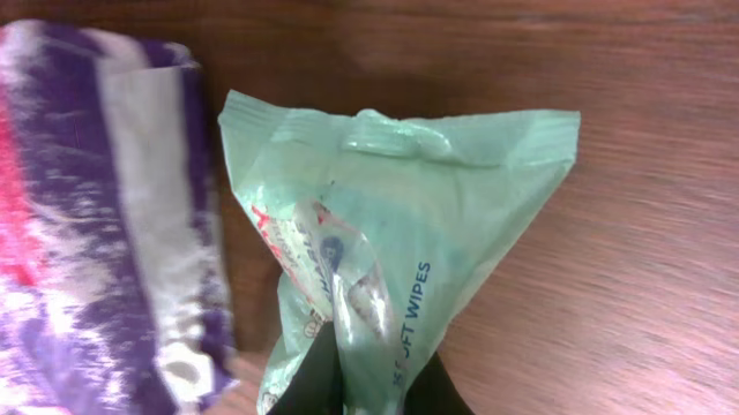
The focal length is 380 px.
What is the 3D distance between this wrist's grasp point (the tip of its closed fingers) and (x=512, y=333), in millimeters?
45

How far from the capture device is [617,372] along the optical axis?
100 mm

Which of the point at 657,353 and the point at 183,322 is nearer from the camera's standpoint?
the point at 657,353

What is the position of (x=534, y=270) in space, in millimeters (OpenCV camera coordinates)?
(46, 17, 101)

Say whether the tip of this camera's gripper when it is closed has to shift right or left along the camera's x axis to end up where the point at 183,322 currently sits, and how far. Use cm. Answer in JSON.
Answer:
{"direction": "left", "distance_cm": 6.0}

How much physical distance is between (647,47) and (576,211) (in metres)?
0.039

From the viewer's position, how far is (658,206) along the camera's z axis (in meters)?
0.086

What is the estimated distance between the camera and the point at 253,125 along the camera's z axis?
0.328ft

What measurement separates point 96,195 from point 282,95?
57 mm

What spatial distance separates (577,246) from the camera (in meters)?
0.095

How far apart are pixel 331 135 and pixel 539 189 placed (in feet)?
0.165

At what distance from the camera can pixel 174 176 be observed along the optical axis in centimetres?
11.4

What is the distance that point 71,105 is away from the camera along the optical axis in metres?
0.087

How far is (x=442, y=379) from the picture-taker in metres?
0.065

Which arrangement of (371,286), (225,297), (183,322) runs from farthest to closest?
(225,297)
(183,322)
(371,286)

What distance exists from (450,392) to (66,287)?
0.313 ft

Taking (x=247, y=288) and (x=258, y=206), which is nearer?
(x=258, y=206)

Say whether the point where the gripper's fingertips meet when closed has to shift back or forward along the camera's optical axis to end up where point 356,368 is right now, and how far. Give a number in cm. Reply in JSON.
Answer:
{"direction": "back", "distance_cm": 2.4}

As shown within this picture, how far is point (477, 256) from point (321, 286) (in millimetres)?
35

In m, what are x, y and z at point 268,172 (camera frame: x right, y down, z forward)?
(-0.024, -0.008, 0.092)

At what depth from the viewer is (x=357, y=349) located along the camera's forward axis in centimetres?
7.1

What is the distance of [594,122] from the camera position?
0.284 ft

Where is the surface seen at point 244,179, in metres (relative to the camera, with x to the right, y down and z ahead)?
(-0.030, -0.007, 0.093)

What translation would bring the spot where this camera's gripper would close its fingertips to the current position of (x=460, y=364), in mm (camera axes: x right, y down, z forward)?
(30, 16, 24)

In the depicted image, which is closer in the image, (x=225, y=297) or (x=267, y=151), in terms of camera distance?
(x=267, y=151)

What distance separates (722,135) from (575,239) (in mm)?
36

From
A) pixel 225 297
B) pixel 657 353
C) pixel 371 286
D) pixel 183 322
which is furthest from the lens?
pixel 225 297
